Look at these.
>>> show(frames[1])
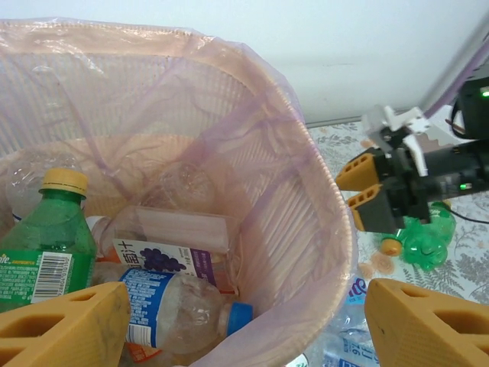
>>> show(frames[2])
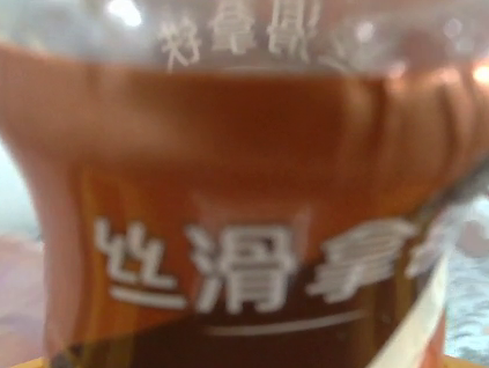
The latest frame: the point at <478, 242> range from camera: 72 centimetres
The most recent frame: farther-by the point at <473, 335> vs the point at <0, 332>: 33 centimetres
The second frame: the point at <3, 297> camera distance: 28 centimetres
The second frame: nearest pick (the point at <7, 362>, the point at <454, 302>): the point at <7, 362>
